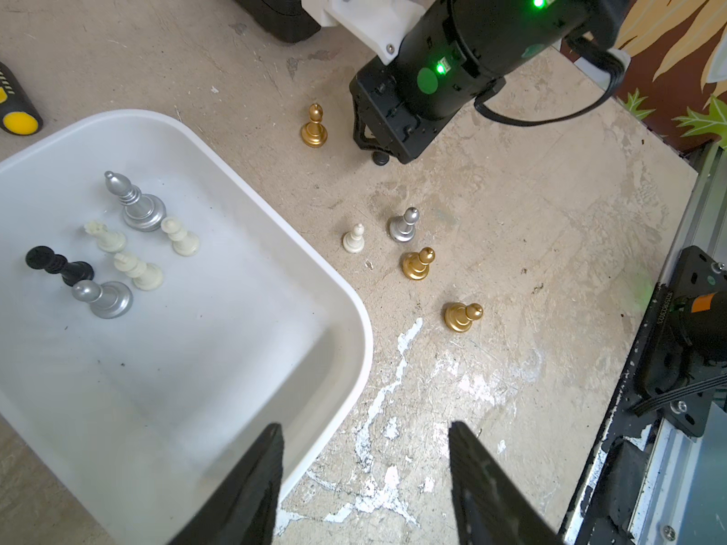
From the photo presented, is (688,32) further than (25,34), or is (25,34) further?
(688,32)

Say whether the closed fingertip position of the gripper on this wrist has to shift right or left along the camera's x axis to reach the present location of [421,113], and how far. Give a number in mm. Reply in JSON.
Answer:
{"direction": "right", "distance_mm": 39}

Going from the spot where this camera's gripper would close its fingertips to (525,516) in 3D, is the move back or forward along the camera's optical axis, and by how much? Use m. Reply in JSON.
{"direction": "back", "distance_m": 0.035}

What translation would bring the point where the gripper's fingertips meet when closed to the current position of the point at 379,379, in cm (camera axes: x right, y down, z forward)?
(1.1, 3.3, 15.7)

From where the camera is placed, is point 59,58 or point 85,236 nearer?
point 85,236

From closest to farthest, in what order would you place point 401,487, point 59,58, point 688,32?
point 401,487
point 59,58
point 688,32

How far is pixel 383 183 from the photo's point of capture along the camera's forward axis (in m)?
0.309

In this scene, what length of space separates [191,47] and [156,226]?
193 millimetres

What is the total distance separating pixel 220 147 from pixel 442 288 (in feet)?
0.794

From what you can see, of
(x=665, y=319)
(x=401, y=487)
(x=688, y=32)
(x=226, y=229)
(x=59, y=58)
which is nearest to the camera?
(x=401, y=487)

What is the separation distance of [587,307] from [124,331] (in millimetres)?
417

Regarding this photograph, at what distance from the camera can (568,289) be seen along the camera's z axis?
0.316 meters

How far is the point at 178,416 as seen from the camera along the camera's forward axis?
0.713 feet

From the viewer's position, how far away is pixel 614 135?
0.401m

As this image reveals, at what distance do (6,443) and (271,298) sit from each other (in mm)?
180

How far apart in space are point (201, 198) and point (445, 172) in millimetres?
240

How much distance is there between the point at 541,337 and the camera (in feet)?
0.962

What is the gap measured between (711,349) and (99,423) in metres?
0.511

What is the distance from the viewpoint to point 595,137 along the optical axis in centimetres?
39.3

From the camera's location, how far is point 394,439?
24.3cm

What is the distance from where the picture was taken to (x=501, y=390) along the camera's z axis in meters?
0.271

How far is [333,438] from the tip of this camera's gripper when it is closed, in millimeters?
156

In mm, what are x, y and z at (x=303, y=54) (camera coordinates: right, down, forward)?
(-66, -227, 338)

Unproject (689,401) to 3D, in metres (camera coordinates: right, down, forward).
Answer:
(0.319, 0.118, 0.294)

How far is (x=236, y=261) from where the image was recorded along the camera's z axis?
0.838 ft

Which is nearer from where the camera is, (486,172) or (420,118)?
(420,118)

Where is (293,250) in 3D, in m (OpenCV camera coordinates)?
(-0.049, -0.015, 0.217)
